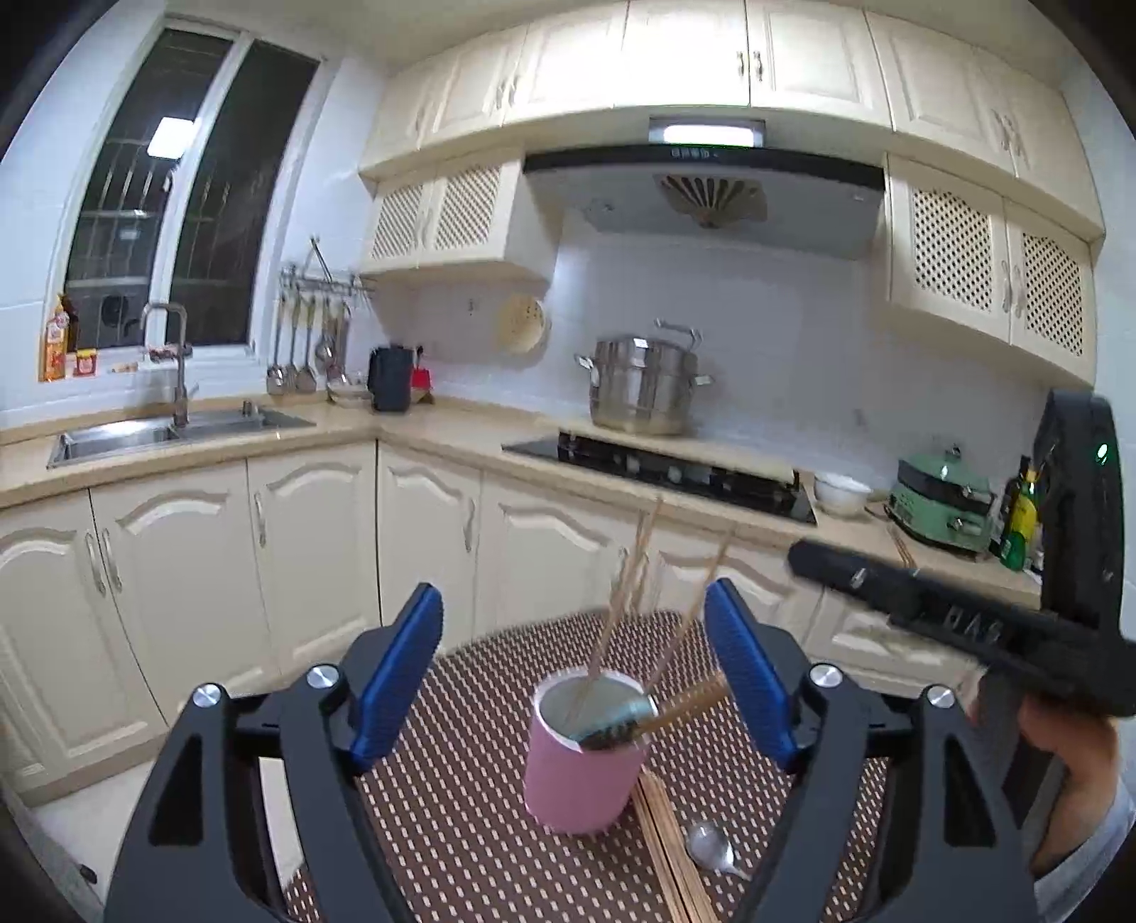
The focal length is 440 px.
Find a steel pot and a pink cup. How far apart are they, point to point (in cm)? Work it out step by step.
Steel pot: at (647, 386), depth ~ 102.2 cm
Pink cup: at (583, 767), depth ~ 21.9 cm
Difference across the image ~ 42.3 cm
Depth difference = 102.2 - 21.9 = 80.3 cm
Distance = sqrt(difference across the image**2 + depth difference**2) = sqrt(42.3**2 + 80.3**2) = 90.8 cm
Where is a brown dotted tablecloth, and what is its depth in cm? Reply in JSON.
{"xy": [462, 817], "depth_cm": 24.1}
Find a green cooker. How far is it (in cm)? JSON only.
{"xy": [938, 503], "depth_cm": 69.0}
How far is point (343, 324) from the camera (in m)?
1.50
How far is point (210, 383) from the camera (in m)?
1.07
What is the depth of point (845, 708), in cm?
6.1
